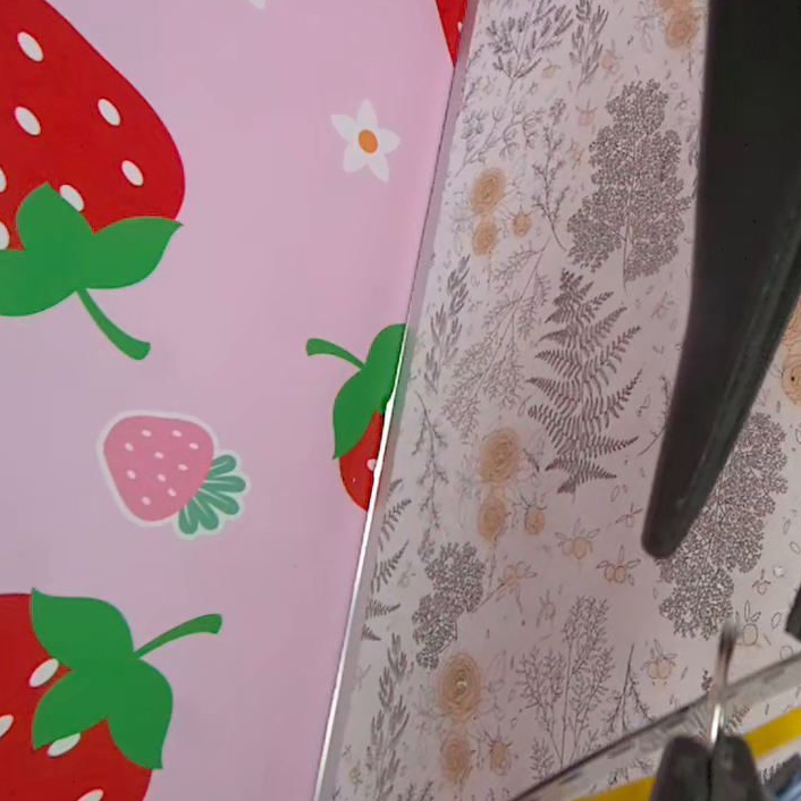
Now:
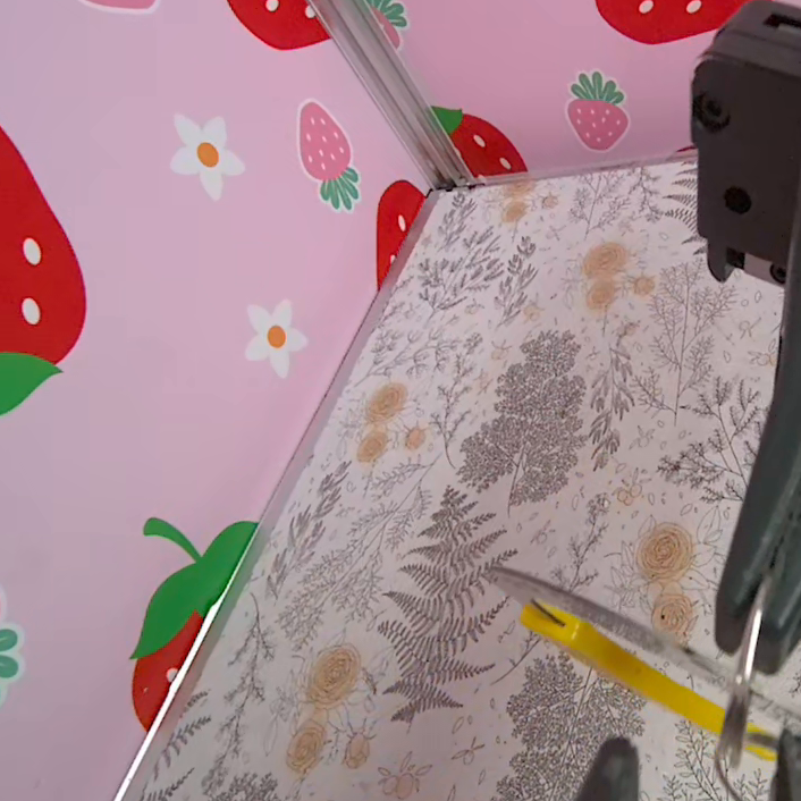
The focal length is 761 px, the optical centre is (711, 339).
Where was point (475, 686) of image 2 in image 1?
[625, 458]
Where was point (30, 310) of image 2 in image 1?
[131, 172]
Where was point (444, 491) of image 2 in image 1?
[560, 275]
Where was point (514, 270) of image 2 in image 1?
[583, 16]
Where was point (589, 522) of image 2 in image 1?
hidden
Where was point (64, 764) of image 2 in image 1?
[308, 546]
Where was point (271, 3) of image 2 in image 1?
out of view
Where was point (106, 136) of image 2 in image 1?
out of view
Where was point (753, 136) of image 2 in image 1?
out of view
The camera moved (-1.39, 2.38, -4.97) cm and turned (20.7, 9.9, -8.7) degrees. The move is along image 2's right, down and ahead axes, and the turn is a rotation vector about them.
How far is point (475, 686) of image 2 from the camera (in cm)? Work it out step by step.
Match in image 1: (625, 458)
Lens distortion: small, but non-square pixels can throw off triangulation
Depth by eye ≈ 48.2 cm
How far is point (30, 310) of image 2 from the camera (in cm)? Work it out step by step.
Match in image 1: (131, 172)
Lens distortion: small, but non-square pixels can throw off triangulation
Depth by eye ≈ 49.2 cm
